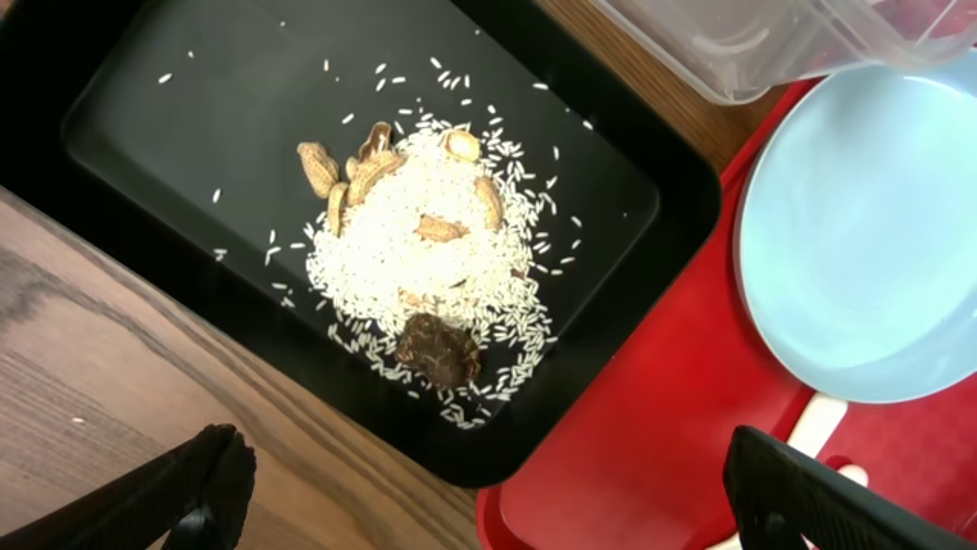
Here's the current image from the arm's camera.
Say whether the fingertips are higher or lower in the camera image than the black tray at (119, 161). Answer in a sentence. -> The fingertips are lower in the camera image.
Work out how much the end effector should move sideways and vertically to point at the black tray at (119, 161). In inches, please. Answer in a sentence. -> Adjust 6.7 inches to the left and 0.8 inches up.
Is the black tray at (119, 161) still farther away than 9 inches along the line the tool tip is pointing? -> no
